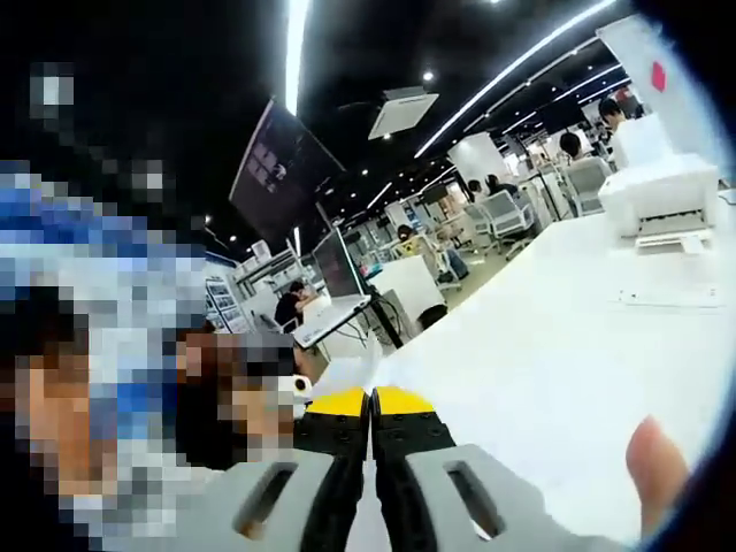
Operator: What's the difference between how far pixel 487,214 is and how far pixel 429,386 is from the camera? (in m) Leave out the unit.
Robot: 2.60
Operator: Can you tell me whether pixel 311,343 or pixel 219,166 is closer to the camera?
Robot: pixel 311,343
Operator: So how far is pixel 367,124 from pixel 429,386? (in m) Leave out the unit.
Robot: 3.52
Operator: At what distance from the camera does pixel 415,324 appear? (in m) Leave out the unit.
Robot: 2.10
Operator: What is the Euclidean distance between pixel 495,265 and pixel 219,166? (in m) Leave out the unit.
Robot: 3.88
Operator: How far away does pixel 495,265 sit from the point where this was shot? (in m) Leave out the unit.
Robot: 3.06
